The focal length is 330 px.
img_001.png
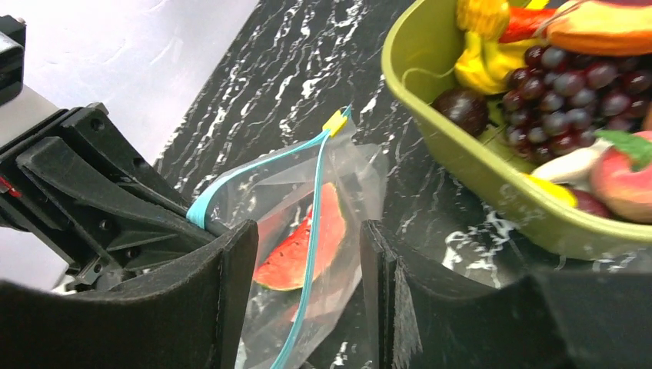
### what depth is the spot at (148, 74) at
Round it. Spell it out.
sixty-four centimetres

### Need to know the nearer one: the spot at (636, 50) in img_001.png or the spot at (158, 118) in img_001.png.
the spot at (636, 50) in img_001.png

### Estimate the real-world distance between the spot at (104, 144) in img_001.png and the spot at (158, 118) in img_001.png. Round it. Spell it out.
fifty-four centimetres

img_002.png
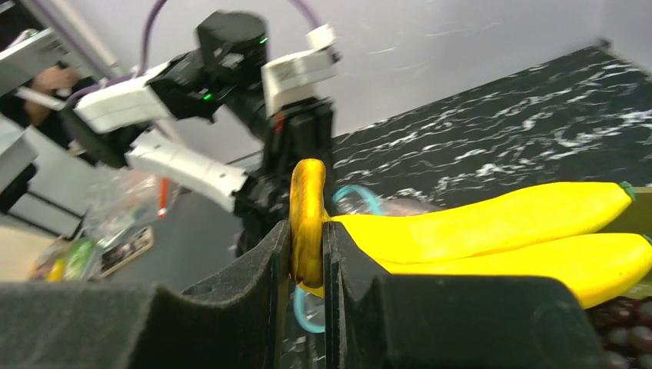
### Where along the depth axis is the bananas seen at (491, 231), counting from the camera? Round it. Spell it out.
eighteen centimetres

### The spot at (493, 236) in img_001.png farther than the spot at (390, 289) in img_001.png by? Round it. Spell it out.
twenty-seven centimetres

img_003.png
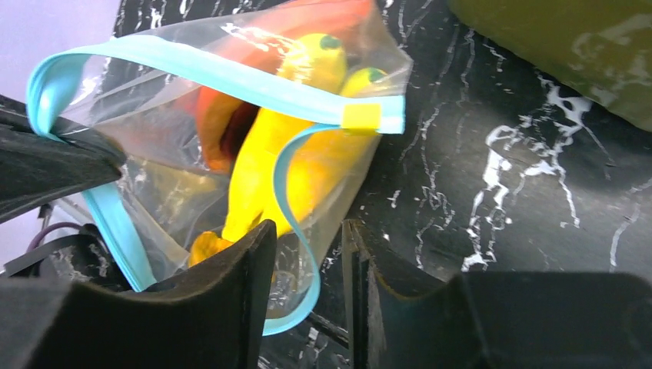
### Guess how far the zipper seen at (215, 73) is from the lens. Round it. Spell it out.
twelve centimetres

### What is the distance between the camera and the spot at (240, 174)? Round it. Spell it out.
twenty-three centimetres

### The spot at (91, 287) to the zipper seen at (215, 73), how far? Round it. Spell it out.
nine centimetres

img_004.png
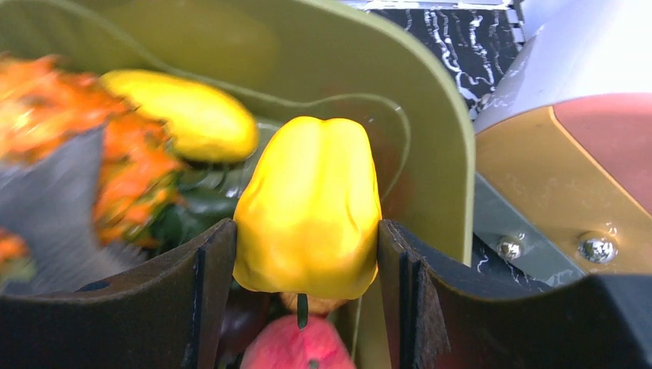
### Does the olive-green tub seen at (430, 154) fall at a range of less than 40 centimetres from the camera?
yes

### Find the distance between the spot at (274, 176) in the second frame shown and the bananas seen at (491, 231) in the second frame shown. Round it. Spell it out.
twenty-five centimetres

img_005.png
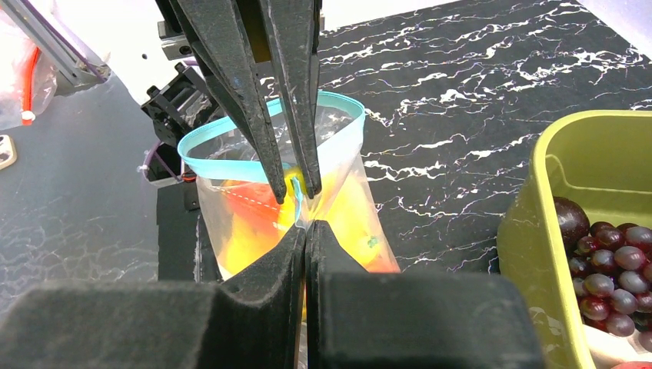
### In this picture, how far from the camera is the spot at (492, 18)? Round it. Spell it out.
sixty-five centimetres

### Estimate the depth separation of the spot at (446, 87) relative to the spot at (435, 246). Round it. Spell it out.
fifteen centimetres

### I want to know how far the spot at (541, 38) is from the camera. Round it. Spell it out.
sixty-one centimetres

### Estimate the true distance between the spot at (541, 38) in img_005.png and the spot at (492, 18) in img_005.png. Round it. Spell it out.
ten centimetres

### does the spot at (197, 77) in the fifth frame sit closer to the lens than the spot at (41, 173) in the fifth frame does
yes

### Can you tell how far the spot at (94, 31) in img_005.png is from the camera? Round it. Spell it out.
thirty-five centimetres

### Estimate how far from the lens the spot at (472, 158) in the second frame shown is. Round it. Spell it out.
sixty-three centimetres

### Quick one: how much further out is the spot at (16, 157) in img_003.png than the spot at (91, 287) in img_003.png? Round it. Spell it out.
eight centimetres

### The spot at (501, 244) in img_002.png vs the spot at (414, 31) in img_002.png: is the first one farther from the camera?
no

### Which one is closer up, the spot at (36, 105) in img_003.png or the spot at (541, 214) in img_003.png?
the spot at (36, 105) in img_003.png

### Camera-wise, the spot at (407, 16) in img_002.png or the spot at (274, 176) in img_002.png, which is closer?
the spot at (274, 176) in img_002.png

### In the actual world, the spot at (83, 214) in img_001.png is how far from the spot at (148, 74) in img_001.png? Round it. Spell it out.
fifty-four centimetres

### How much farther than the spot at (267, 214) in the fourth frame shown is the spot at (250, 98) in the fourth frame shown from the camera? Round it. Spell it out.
thirteen centimetres

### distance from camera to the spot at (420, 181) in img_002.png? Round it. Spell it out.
sixty-three centimetres

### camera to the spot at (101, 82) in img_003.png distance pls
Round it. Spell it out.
fifty-one centimetres

